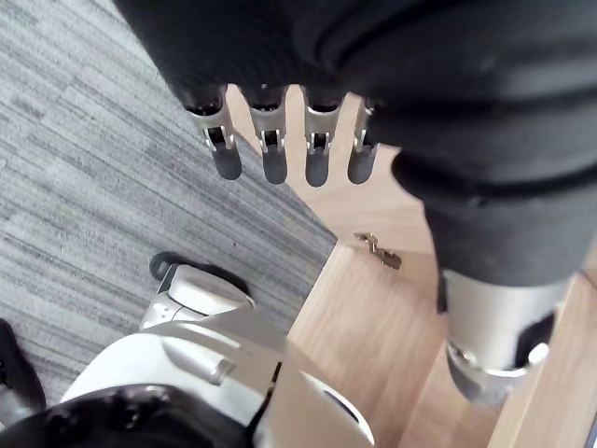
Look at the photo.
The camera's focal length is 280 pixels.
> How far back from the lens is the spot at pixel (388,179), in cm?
33.6 cm
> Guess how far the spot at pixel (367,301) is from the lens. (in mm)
631 mm
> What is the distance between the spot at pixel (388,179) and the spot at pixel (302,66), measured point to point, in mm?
292 mm
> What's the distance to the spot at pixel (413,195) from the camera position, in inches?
2.4 in
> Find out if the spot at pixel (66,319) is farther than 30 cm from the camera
yes
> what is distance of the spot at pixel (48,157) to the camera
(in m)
0.478 m
